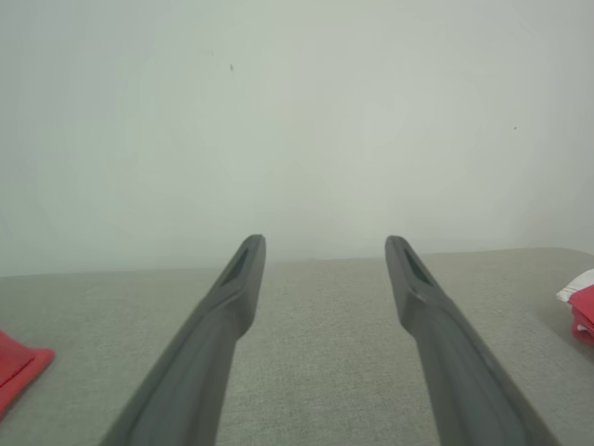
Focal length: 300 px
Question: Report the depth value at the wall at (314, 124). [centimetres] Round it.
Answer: 51 centimetres

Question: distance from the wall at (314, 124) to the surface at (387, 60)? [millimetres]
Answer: 160 millimetres

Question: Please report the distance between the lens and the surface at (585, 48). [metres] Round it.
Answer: 0.55 metres

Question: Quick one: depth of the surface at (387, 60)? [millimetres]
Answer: 496 millimetres

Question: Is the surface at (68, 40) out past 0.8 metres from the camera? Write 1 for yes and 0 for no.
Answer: 0

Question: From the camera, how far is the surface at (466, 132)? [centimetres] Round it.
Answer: 57 centimetres

